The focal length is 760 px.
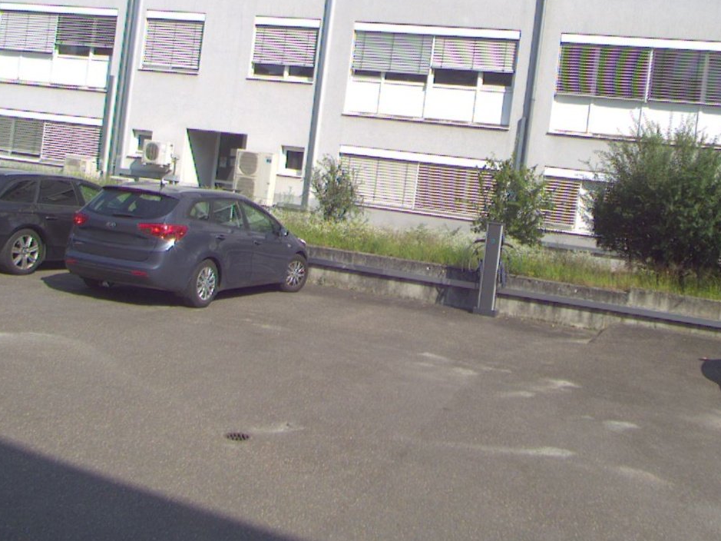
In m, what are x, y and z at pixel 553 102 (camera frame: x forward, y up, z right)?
(17.57, 3.83, 4.58)

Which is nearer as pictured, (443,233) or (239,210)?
(239,210)

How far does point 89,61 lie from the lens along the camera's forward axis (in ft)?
72.3

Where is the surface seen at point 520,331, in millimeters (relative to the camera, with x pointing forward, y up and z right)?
(11102, -850, 2346)

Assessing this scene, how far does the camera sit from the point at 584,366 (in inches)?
355

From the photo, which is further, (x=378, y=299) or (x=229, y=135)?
(x=229, y=135)

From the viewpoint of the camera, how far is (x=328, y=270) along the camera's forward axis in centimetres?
1374

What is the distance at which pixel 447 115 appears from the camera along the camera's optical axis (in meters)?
18.6

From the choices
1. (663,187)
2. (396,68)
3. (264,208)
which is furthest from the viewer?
(396,68)

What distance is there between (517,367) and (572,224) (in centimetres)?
996

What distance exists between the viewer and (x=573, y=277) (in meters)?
12.7

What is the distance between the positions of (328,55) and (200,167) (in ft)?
16.8

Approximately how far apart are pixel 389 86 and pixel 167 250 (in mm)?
11173

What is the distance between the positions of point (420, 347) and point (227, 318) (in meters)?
2.36

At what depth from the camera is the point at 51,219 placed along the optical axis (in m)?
11.2

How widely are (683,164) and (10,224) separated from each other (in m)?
10.8

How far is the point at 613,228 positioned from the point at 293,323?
6.89 meters

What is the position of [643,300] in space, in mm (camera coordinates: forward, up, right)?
(11954, -448, 4508)

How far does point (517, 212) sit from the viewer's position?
1588 centimetres

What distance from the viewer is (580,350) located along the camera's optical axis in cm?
1005

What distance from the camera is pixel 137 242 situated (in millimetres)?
9249

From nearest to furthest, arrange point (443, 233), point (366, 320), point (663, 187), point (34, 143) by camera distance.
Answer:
point (366, 320) → point (663, 187) → point (443, 233) → point (34, 143)

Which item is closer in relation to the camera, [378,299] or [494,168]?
[378,299]
